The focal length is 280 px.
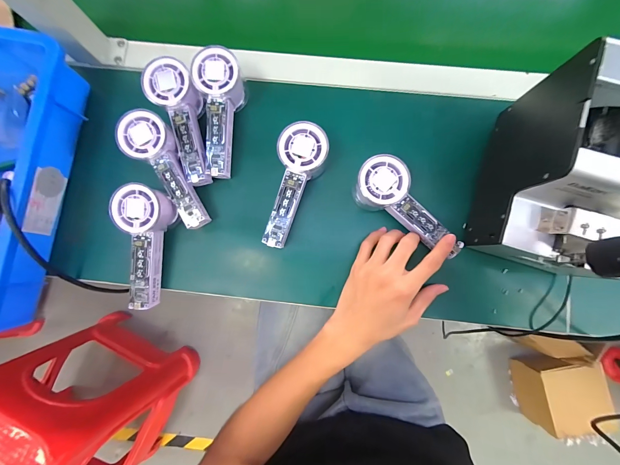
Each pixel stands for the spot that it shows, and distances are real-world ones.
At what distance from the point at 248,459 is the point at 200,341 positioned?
3.008 ft

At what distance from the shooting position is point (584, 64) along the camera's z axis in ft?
0.793

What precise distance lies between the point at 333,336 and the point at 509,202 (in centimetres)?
24.0

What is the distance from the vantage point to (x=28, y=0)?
304 mm

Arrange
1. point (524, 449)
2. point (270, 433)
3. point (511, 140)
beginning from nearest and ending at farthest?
point (511, 140)
point (270, 433)
point (524, 449)

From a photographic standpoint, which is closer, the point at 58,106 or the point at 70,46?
the point at 58,106

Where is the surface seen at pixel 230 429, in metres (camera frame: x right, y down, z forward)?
(-0.104, 0.259, 0.369)

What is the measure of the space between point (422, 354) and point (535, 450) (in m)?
0.480

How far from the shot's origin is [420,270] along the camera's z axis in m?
0.304

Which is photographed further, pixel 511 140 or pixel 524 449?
pixel 524 449

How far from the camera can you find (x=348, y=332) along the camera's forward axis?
1.054ft

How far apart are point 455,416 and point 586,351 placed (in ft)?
1.562

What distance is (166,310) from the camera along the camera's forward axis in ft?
3.815

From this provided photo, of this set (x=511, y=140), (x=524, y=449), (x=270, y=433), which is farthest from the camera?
(x=524, y=449)

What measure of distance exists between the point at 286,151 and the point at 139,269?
0.744 ft

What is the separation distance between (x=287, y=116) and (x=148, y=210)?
0.216 meters

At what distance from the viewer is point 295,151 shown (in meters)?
0.324

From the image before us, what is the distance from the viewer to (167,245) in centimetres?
36.9

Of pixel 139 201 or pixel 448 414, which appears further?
pixel 448 414

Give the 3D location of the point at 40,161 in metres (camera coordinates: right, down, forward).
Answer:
(-0.320, -0.085, 0.335)

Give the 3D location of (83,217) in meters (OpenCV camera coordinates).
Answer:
(-0.318, -0.021, 0.394)

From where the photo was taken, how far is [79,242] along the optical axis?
0.389 metres

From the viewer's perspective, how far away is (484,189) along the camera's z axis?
0.343m
